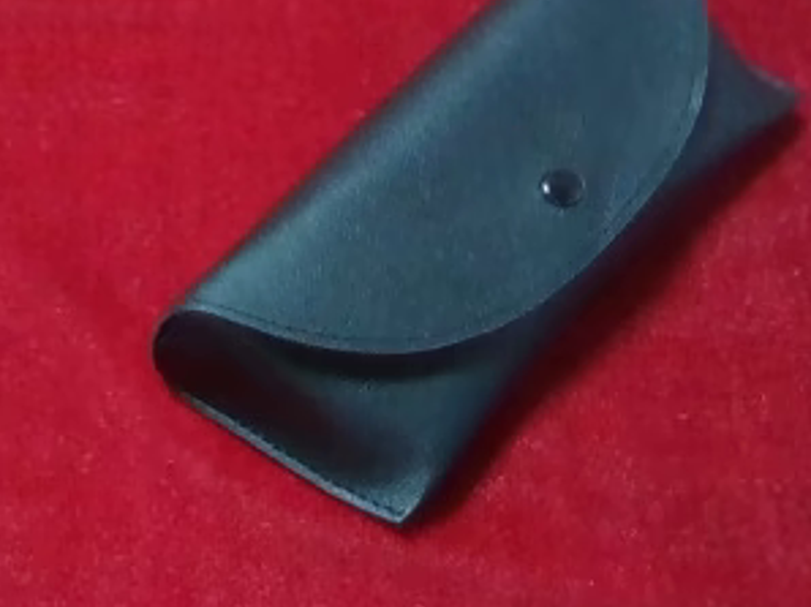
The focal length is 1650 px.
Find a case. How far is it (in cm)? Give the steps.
Location: (483, 219)
Endpoints: (259, 447), (704, 3)
Apparent size = sqrt((704 - 259)^2 + (447 - 3)^2) = 629 px
Real size ≈ 15.6 cm
Distance = focal length * real size / apparent size = 1650 * 15.6 / 629 = 40.9 cm
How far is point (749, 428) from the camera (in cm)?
38.8
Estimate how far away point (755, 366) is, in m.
0.397
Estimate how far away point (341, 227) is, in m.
0.377
